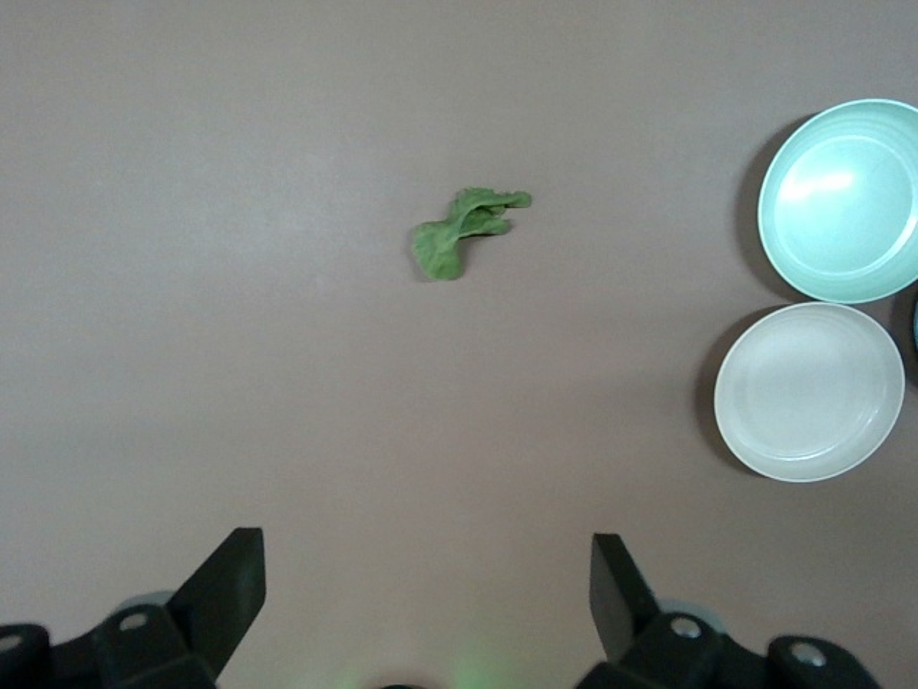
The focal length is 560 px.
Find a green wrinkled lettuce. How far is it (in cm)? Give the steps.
Location: (476, 211)
Opposite edges: (421, 267), (500, 193)
Span in pixels = sqrt((500 - 421)^2 + (267 - 193)^2) = 108 px
Physical span ≈ 11.0 cm
Depth = focal length * physical span / span in pixels = 560 * 11.0 / 108 = 57.0 cm
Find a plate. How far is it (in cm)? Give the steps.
Location: (811, 381)
Opposite edges: (809, 303), (809, 480)
Span in pixels = 480 - 303 = 177 px
Physical span ≈ 19.6 cm
Depth = focal length * physical span / span in pixels = 560 * 19.6 / 177 = 62.0 cm
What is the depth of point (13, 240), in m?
0.610
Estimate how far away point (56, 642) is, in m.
0.697
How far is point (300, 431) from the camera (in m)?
0.639
